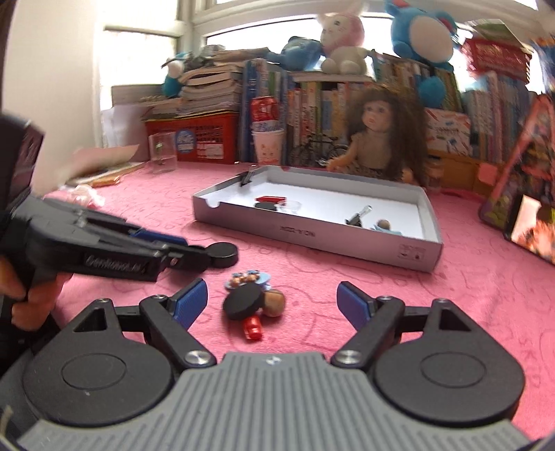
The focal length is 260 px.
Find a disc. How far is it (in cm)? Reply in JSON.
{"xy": [245, 299], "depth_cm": 17.7}
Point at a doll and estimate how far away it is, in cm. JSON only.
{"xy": [386, 121], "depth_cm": 45.6}
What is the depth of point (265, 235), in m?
0.294
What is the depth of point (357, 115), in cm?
50.8
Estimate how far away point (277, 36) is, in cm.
75.4
